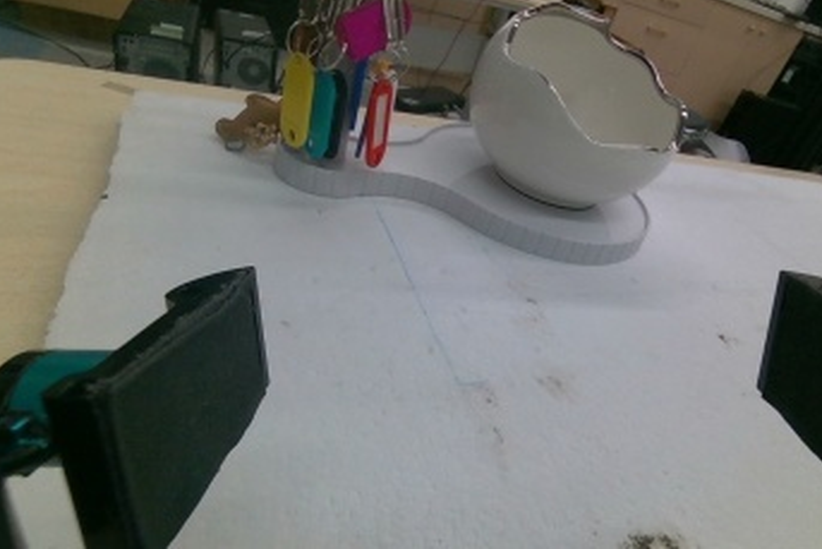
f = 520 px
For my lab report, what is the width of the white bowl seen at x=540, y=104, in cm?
12

